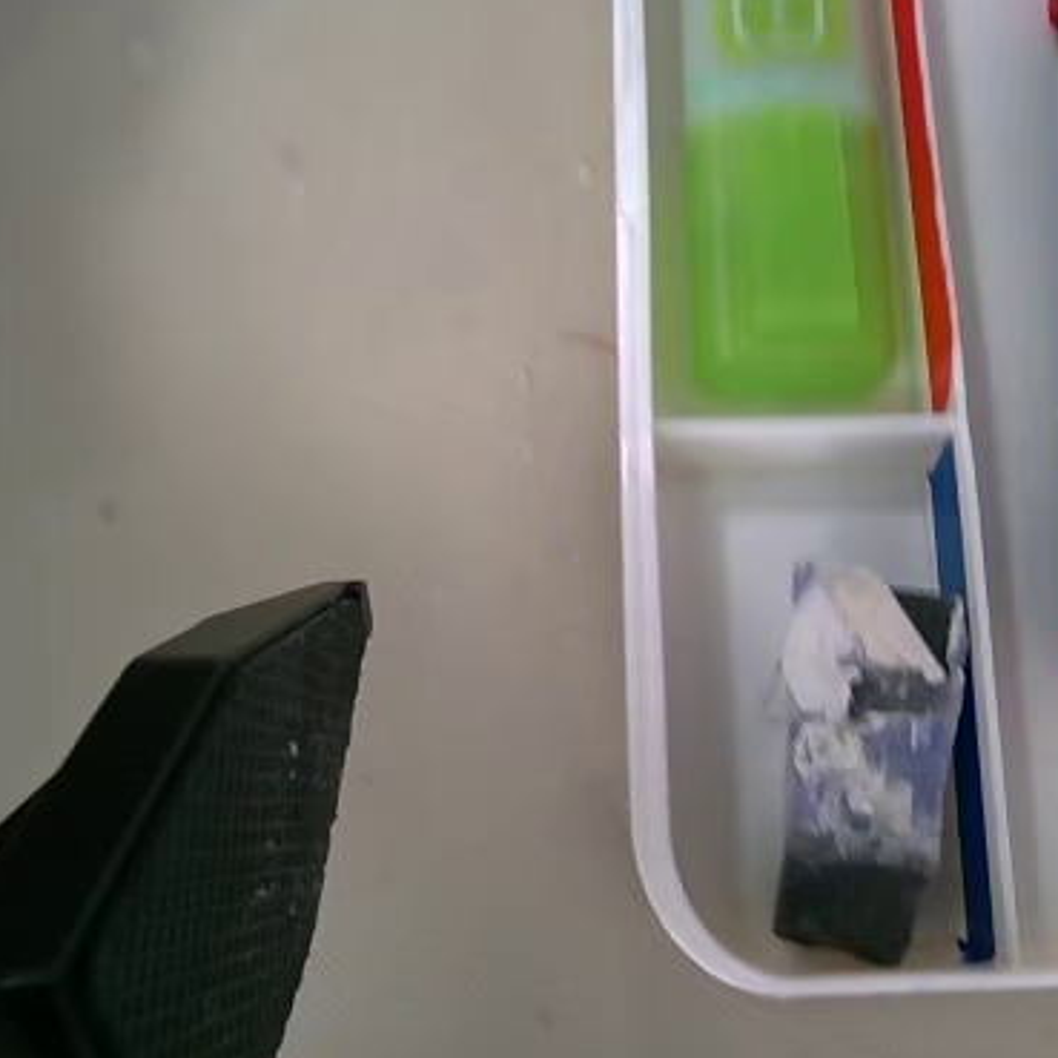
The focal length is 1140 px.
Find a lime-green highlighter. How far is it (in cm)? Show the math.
Pixel: (795, 259)
Edge pixels: (687, 120), (879, 113)
Apparent size = √((879 - 687)² + (120 - 113)²) = 192 px
True size ≈ 2.5 cm
Distance = focal length × true size / apparent size = 1140 × 2.5 / 192 = 14.8 cm
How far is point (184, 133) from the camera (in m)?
0.162
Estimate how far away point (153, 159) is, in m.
0.160
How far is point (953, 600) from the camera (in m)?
0.130
